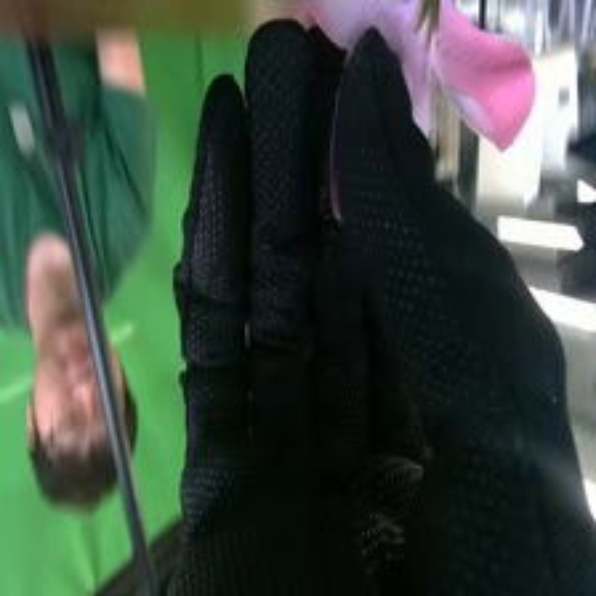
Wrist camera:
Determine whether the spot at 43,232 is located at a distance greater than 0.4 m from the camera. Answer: Yes
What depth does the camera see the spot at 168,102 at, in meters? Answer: Relative to the camera, the spot at 168,102 sits at a depth of 1.22 m.
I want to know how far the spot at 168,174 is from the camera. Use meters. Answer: From the lens, the spot at 168,174 is about 1.25 m away.
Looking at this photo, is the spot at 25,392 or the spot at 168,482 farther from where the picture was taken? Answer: Of the pair the spot at 25,392 and the spot at 168,482, the one farther out is the spot at 168,482.
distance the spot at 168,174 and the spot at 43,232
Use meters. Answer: A straight line from the spot at 168,174 to the spot at 43,232 would be 0.63 m long.
